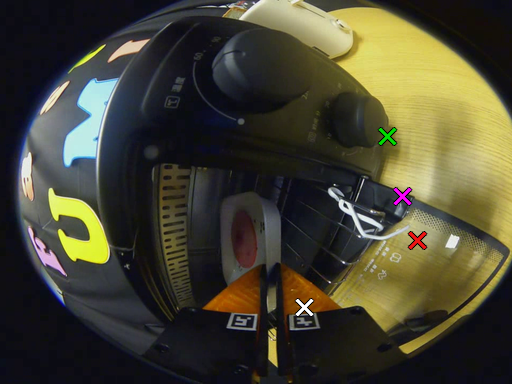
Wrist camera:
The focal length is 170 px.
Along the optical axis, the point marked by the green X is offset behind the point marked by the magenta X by 3.2 centimetres.
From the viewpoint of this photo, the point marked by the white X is 6.9 centimetres away.
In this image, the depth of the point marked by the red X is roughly 8.1 centimetres.
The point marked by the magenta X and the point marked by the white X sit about 9.9 centimetres from each other.
